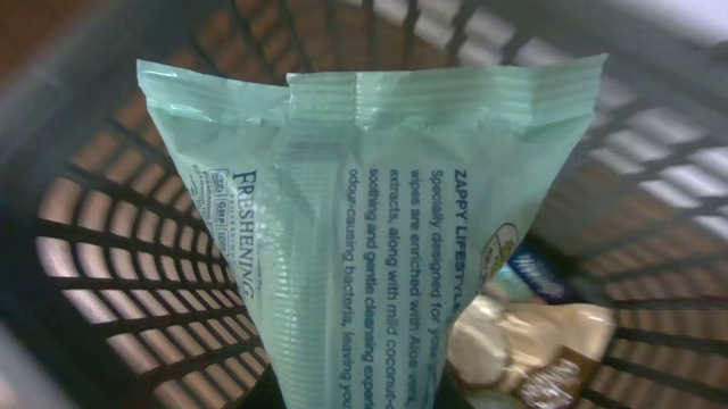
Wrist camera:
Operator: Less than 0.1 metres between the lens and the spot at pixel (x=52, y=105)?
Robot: Nope
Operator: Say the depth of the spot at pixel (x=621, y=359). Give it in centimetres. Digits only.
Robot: 27.8
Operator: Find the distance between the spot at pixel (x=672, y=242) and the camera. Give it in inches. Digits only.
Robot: 10.1
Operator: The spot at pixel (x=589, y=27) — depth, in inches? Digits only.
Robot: 7.1
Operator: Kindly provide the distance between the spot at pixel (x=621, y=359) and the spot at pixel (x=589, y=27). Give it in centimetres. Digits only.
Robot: 24.4
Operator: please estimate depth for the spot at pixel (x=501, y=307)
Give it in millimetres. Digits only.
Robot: 306
